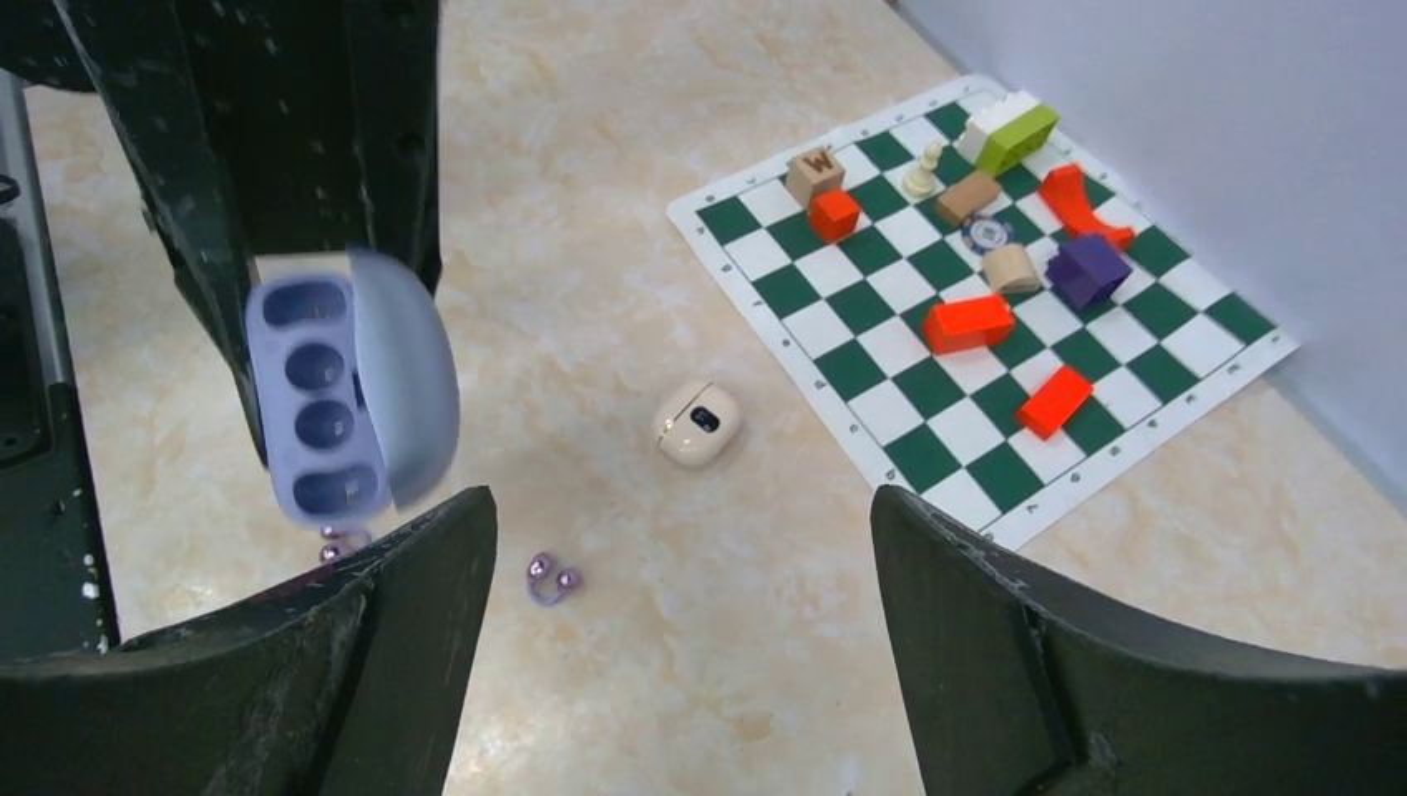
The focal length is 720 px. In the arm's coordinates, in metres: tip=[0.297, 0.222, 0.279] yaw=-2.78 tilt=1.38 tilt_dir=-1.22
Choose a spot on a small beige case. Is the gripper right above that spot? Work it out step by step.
Small beige case: at (696, 420)
Spot straight below the gripper: (661, 688)
Error right in the picture ≈ 0.016 m
Error up in the picture ≈ 0.147 m
Picture right, in the arm's axes = (cos(yaw), sin(yaw)) = (cos(-2.78), sin(-2.78)) = (-0.935, -0.354)
Picture up, in the arm's axes = (-sin(yaw), cos(yaw)) = (0.354, -0.935)
Move = error right · picture right + error up · picture up = 0.016 · (-0.935, -0.354) + 0.147 · (0.354, -0.935) = (0.037, -0.143) m
New position = tip + move = (0.297, 0.222) + (0.037, -0.143) = (0.334, 0.079) m
Length of the move = √(0.037² + (-0.143)²) = 0.148 m
Lined up (within 0.02 m)? 0.148 ≥ 0.02, so no
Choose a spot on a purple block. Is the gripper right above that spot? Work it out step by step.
Purple block: at (1085, 267)
Spot straight below the gripper: (661, 688)
Error right in the picture ≈ 0.282 m
Error up in the picture ≈ 0.268 m
Picture right, in the arm's axes = (cos(yaw), sin(yaw)) = (cos(-2.78), sin(-2.78)) = (-0.935, -0.354)
Picture up, in the arm's axes = (-sin(yaw), cos(yaw)) = (0.354, -0.935)
Move = error right · picture right + error up · picture up = 0.282 · (-0.935, -0.354) + 0.268 · (0.354, -0.935) = (-0.169, -0.350) m
New position = tip + move = (0.297, 0.222) + (-0.169, -0.350) = (0.128, -0.128) m
Length of the move = √((-0.169)² + (-0.350)²) = 0.389 m
Lined up (within 0.02 m)? 0.389 ≥ 0.02, so no
